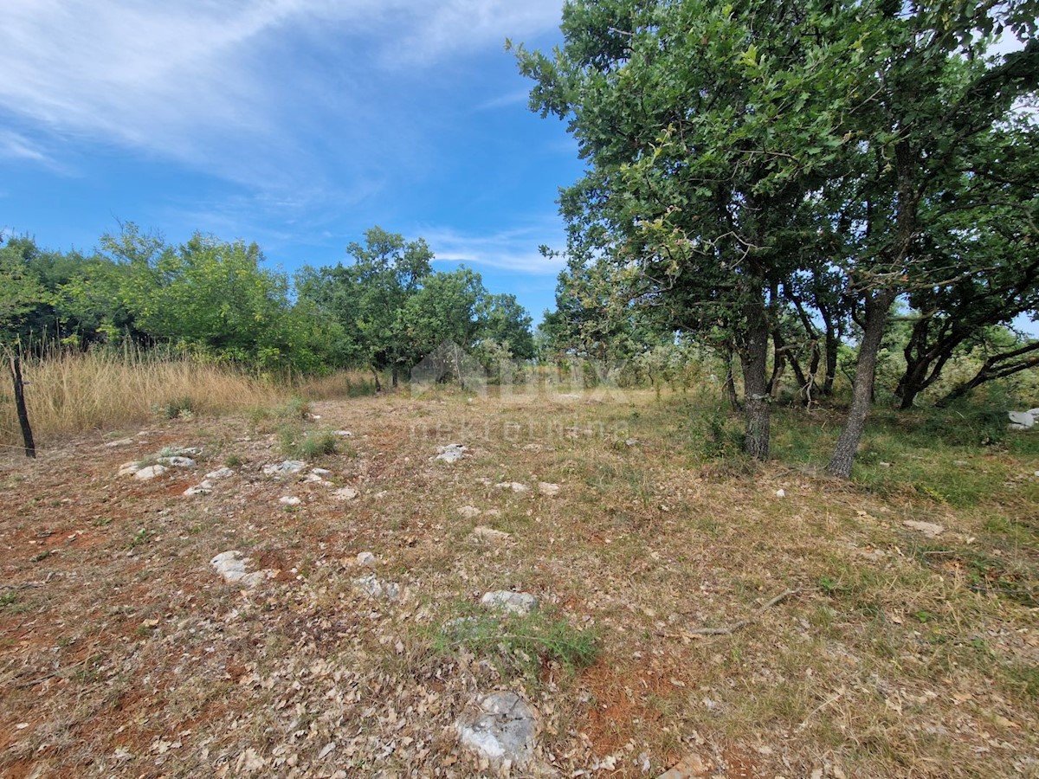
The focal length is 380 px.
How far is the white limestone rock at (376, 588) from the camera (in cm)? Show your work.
Opposite edges: (354, 578), (399, 598)
Physical span ~ 31.7 cm
Apparent span = sqrt((399 - 354)**2 + (598 - 578)**2) = 49 px
Depth = focal length * physical span / apparent span = 380 * 31.7 / 49 = 245.8 cm
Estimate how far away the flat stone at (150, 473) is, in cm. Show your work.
Opposite edges: (134, 477), (165, 467)
Physical span ~ 35.4 cm
Apparent span = sqrt((165 - 134)**2 + (477 - 467)**2) = 33 px
Depth = focal length * physical span / apparent span = 380 * 35.4 / 33 = 407.6 cm
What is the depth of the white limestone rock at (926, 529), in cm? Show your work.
Opposite edges: (903, 523), (944, 531)
Physical span ~ 34.6 cm
Apparent span = sqrt((944 - 903)**2 + (531 - 523)**2) = 42 px
Depth = focal length * physical span / apparent span = 380 * 34.6 / 42 = 313.0 cm
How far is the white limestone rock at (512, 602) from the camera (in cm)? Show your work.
Opposite edges: (483, 595), (536, 606)
Physical span ~ 33.1 cm
Apparent span = sqrt((536 - 483)**2 + (606 - 595)**2) = 54 px
Depth = focal length * physical span / apparent span = 380 * 33.1 / 54 = 232.9 cm
